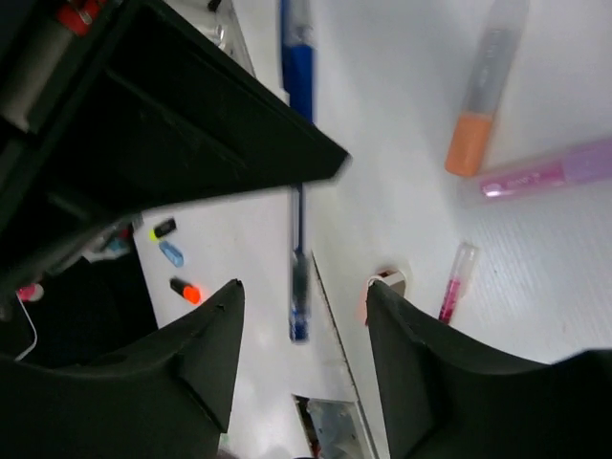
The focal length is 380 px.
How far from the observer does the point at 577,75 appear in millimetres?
228

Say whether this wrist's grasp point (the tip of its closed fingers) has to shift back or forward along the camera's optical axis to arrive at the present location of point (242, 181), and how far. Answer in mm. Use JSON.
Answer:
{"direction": "back", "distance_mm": 26}

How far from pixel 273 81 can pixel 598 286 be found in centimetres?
37.0

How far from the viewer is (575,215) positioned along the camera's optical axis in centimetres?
24.2

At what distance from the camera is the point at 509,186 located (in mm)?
258

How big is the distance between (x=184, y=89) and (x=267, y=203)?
1.209 feet

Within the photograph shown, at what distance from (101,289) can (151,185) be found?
3.044ft

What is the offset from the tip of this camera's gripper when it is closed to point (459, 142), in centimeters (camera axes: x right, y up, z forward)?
(11.0, 8.8, 12.6)

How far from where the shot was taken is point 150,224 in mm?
802

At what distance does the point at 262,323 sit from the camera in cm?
54.0

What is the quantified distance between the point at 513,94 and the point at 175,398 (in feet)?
0.906

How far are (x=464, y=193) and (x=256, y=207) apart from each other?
28.2cm

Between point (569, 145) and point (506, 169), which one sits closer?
point (569, 145)

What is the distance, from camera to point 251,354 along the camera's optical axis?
1.905 feet

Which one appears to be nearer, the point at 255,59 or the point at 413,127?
the point at 413,127

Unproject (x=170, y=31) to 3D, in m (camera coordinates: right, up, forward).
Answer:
(-0.040, 0.057, 0.104)

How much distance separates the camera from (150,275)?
34.09 inches

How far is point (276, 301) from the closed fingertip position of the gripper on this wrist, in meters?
0.363

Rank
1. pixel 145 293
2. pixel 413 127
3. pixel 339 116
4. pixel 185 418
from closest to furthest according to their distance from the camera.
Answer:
1. pixel 185 418
2. pixel 413 127
3. pixel 339 116
4. pixel 145 293

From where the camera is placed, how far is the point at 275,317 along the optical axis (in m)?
0.511

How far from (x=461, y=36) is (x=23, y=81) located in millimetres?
278

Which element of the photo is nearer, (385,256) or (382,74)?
(382,74)

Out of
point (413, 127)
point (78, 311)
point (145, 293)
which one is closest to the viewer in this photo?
point (413, 127)

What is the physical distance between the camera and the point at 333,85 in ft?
1.218

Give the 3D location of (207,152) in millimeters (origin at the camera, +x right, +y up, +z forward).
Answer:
(-33, 26, 118)

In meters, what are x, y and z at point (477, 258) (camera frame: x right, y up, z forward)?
(0.130, -0.019, 0.295)

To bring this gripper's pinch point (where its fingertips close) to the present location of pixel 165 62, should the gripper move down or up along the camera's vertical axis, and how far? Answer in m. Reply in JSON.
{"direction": "up", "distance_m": 0.071}
